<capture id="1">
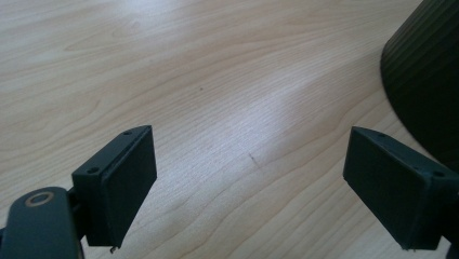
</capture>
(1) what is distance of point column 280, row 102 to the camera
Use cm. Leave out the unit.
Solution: 19.7
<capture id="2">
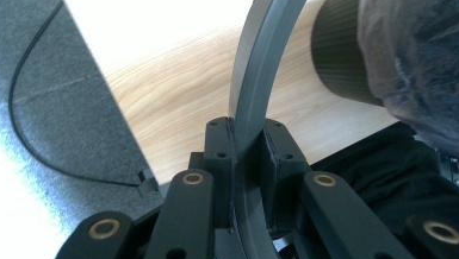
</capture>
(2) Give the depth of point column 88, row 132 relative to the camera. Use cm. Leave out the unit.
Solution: 96.1
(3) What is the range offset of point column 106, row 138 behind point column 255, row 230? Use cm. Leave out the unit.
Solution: 88.0
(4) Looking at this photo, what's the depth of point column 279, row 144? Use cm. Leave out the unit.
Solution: 8.7
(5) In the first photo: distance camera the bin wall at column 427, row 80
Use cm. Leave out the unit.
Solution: 17.3
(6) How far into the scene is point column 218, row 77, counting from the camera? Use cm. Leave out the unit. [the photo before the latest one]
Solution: 20.1
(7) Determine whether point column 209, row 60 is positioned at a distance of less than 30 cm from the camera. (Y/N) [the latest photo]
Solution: N
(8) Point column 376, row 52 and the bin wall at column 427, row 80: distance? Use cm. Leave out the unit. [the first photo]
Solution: 7.4
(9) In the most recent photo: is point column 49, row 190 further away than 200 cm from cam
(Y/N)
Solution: N
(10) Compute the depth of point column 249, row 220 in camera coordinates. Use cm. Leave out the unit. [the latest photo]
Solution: 10.0
